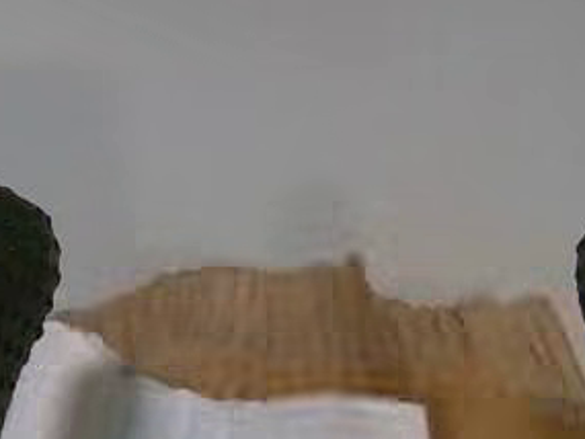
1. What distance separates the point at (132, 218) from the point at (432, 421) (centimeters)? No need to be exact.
roughly 7 cm
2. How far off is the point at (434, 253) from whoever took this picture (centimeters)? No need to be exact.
roughly 18 cm
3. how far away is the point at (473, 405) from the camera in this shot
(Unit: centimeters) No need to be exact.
roughly 15 cm
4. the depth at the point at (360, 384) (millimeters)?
roughly 147 mm
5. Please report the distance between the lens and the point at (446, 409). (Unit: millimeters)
roughly 145 mm
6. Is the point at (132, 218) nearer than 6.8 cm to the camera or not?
no
